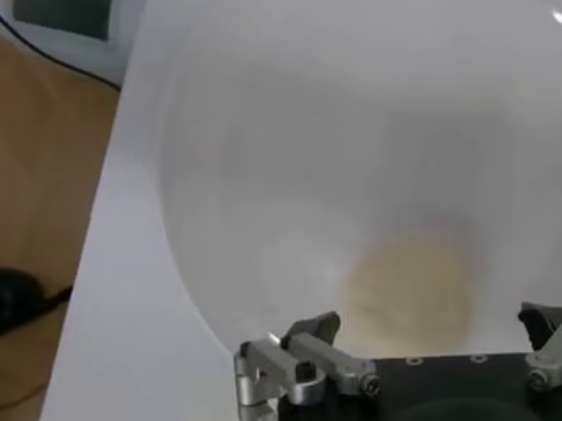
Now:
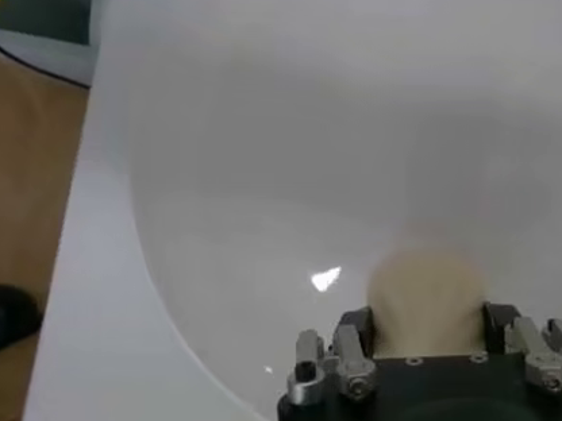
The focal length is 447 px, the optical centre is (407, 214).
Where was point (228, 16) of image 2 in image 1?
[250, 25]
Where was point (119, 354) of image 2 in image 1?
[138, 328]
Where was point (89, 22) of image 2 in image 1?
[109, 18]
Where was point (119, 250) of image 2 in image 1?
[142, 233]
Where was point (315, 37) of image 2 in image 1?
[327, 45]
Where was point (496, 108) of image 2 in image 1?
[490, 116]
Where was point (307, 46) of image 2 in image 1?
[320, 54]
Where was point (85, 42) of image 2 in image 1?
[104, 37]
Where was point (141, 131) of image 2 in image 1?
[166, 126]
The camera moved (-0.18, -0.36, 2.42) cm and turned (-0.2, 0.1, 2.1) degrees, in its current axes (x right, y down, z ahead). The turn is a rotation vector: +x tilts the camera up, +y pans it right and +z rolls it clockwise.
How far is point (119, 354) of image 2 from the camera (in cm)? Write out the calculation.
Same point in image 1: (138, 328)
Lens distortion: small
With the camera's turn undone = (138, 328) rotated by (0.2, -0.1, -2.1) degrees = (142, 336)
Parallax in x = 142 − 119 = 23 px
Pixels from centre = 142 − 407 = -265 px
Depth = (focal length × move right − pixels from centre × move ahead) ÷ parallax = (447 × (-0.18) − (-265) × 2.42) ÷ 23 = (-80.46 − (-641.3)) ÷ 23 = 560.84 ÷ 23 = 24.4 cm
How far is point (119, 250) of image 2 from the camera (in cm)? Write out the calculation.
Same point in image 1: (142, 233)
Lens distortion: small
With the camera's turn undone = (142, 233) rotated by (0.2, -0.1, -2.1) degrees = (142, 241)
Parallax in x = 142 − 119 = 23 px
Pixels from centre = 142 − 407 = -265 px
Depth = (focal length × move right − pixels from centre × move ahead) ÷ parallax = (447 × (-0.18) − (-265) × 2.42) ÷ 23 = (-80.46 − (-641.3)) ÷ 23 = 560.84 ÷ 23 = 24.4 cm
